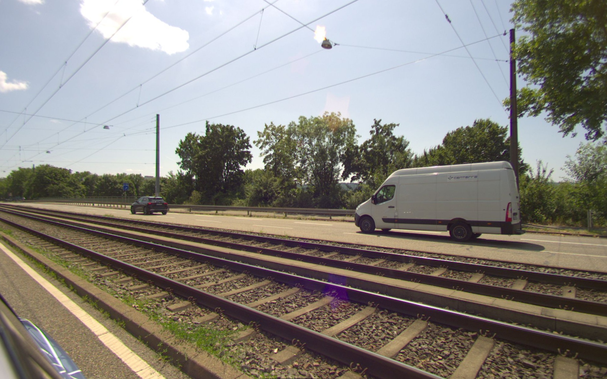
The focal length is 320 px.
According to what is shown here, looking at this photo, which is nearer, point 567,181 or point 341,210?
point 567,181

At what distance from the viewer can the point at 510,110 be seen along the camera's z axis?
20.9 meters

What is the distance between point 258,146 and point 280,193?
8.16m

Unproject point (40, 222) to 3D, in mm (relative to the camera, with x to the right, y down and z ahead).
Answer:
(-15254, 1964, 18638)

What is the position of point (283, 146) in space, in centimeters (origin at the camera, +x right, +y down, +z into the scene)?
(-153, -403, 3111)

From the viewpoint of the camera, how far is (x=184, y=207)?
129ft

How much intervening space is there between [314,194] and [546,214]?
80.7ft

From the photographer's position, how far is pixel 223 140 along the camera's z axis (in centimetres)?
3751

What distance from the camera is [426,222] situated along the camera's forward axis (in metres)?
11.8

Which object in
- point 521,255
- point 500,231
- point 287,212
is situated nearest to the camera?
point 521,255

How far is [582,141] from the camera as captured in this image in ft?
76.5

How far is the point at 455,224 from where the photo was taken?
36.5 ft

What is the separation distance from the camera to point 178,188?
1676 inches

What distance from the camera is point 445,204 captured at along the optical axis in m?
11.3

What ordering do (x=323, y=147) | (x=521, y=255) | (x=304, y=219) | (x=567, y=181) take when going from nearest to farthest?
(x=521, y=255), (x=567, y=181), (x=304, y=219), (x=323, y=147)

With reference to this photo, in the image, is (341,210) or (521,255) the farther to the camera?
(341,210)

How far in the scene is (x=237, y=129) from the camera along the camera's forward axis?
38958 mm

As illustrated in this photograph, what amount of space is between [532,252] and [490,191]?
236 centimetres

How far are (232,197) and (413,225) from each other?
2589 cm

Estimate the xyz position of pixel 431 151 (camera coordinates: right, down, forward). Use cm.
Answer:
(1694, -464, 4041)

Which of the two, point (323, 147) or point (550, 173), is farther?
point (323, 147)

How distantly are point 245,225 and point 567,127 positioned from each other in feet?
73.9

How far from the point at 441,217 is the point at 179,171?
130 feet
